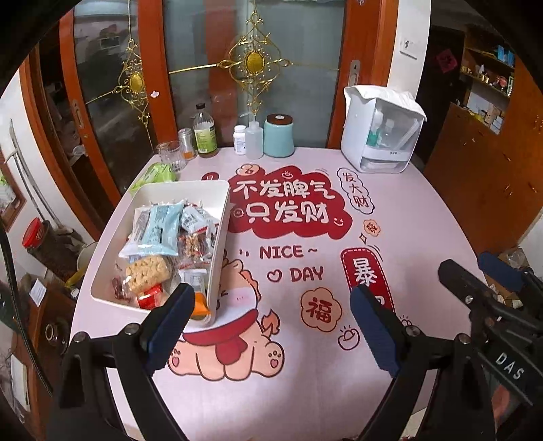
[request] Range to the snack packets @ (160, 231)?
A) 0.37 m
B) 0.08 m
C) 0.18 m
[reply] A
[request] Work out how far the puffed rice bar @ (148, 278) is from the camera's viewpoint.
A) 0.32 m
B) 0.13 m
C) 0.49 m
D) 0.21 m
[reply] A
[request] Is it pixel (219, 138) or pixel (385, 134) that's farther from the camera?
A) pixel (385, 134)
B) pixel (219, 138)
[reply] B
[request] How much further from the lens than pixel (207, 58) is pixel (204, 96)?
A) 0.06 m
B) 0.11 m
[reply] B
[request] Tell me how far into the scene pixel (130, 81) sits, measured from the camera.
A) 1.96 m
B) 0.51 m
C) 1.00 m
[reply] B
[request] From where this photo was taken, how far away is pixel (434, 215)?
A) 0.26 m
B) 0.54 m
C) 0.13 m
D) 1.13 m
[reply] B
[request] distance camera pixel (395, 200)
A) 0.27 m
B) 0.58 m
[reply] B
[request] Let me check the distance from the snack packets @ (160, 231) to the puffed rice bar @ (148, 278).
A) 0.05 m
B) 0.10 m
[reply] B
